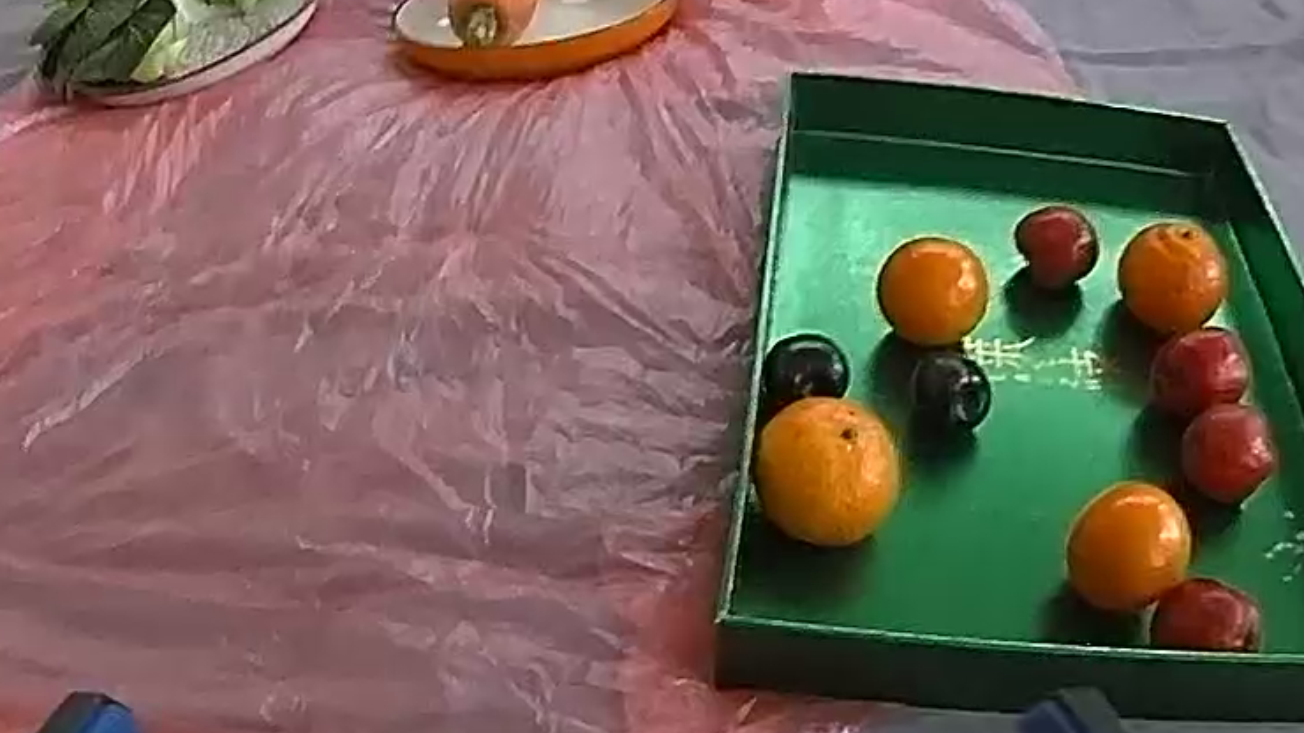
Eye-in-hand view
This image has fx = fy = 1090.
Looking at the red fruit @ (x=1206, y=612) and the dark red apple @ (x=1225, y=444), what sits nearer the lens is the red fruit.
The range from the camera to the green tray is twelve inches.
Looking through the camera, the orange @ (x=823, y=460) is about twelve inches away.
